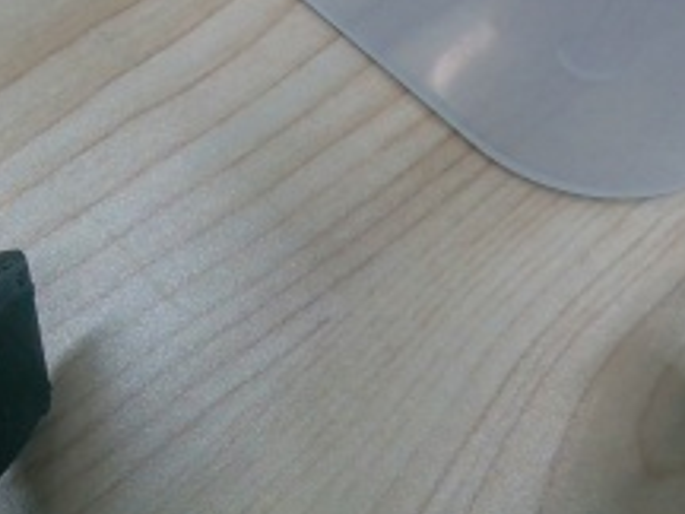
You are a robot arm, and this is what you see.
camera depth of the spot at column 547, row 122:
4.6 in
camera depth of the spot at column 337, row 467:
3.7 in
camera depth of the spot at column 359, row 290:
4.1 in
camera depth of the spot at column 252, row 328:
4.0 in
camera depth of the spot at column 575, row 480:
3.7 in
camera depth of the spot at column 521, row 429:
3.8 in
